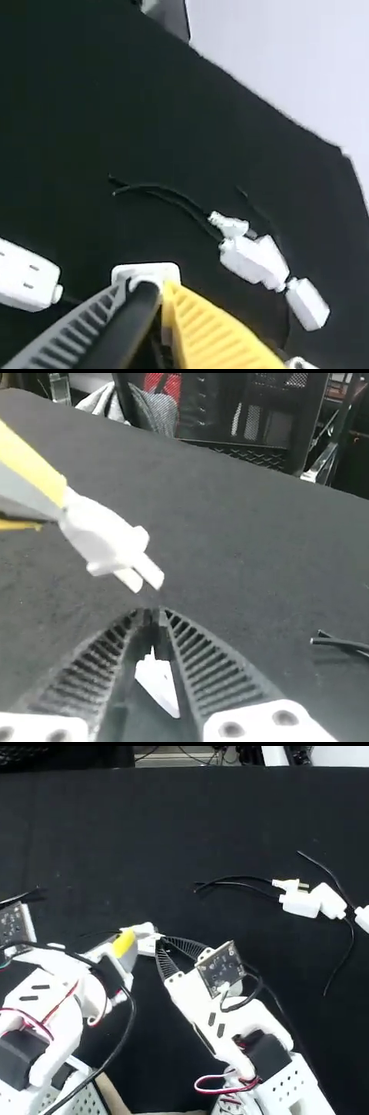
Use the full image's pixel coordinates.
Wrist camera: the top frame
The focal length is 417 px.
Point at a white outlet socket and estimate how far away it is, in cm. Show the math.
Pixel: (11, 272)
Edge pixels: (5, 305), (24, 249)
Apparent span = sqrt((24 - 5)^2 + (305 - 249)^2) = 59 px
True span: about 3.4 cm
Distance from the camera = focal length * true span / apparent span = 417 * 3.4 / 59 = 24.0 cm
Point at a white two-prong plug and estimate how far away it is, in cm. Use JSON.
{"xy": [144, 274], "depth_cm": 13.1}
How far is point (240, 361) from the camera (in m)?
0.094
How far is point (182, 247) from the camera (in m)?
0.382
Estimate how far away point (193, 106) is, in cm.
48.4
